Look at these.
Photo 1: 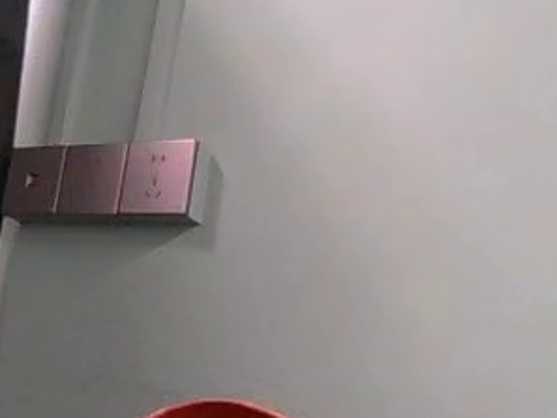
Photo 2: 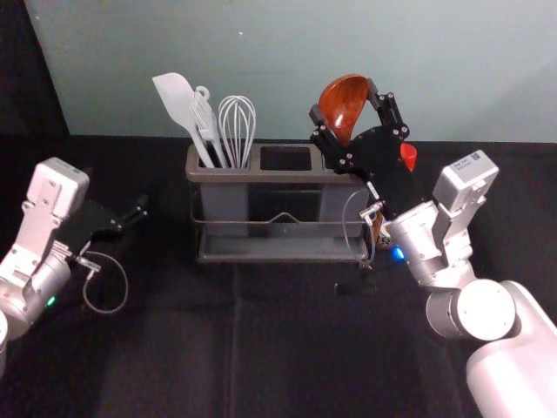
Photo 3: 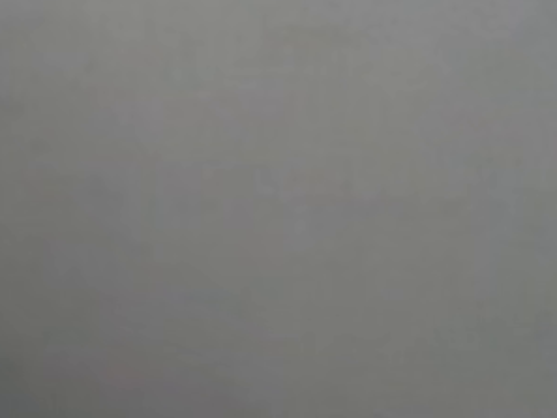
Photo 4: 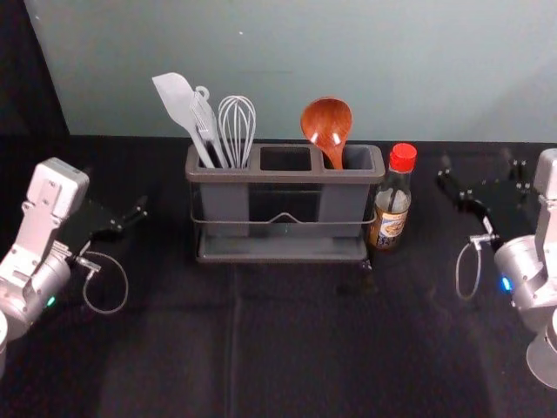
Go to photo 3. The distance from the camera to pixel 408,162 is 66.0 centimeters.
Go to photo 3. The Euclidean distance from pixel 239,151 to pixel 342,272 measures 14.4 centimeters.
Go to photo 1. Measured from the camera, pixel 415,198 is 74.0 centimeters away.
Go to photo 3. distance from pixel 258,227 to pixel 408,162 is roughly 14.0 centimeters
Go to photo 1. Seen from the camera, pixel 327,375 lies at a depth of 71.2 centimeters.
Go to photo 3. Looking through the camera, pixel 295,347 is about 69.1 centimeters away.
